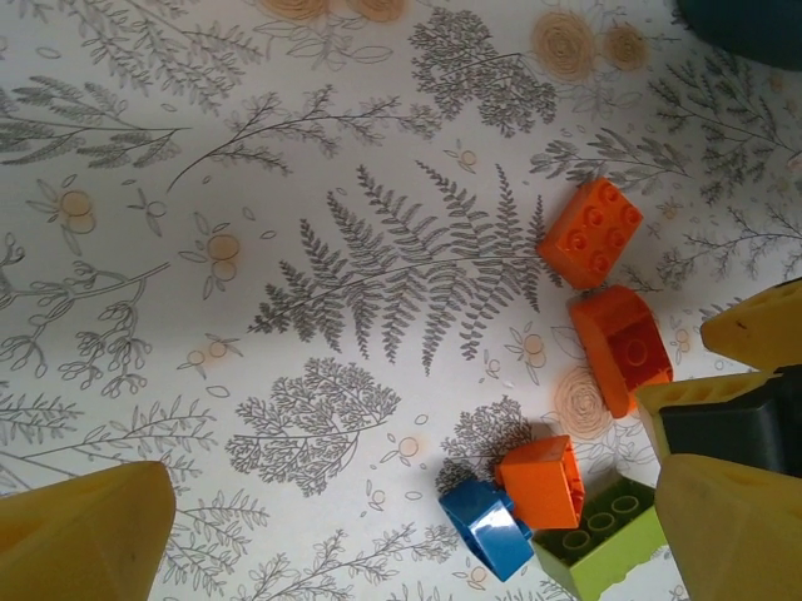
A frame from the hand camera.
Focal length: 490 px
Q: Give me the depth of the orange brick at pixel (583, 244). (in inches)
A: Approx. 9.3 in.
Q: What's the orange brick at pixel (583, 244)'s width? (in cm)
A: Approx. 3.6 cm.
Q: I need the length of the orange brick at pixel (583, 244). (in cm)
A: Approx. 5.0 cm.
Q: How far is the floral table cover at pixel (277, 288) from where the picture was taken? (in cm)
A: Approx. 21.4 cm.
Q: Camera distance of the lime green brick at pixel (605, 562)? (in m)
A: Approx. 0.218 m.
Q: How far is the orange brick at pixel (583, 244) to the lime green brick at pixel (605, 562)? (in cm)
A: Approx. 14.7 cm.
